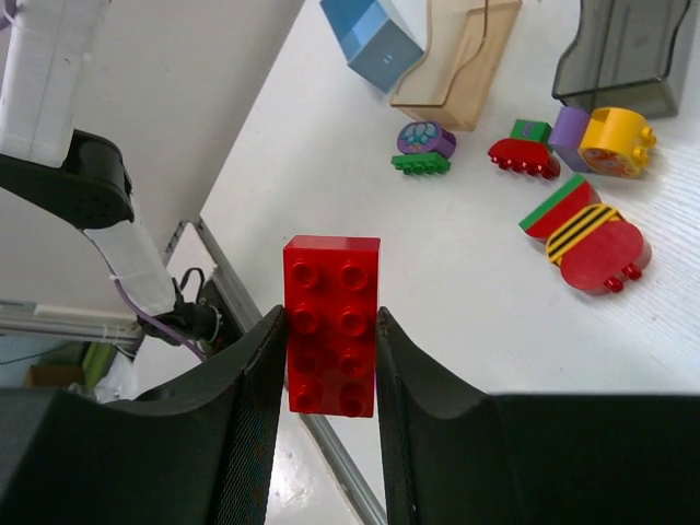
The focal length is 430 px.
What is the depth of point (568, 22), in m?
0.424
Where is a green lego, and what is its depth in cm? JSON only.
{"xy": [431, 163], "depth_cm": 47.4}
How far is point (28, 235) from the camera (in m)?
0.809
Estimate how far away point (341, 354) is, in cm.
14.6
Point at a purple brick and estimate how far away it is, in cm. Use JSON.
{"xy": [572, 120], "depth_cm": 33.9}
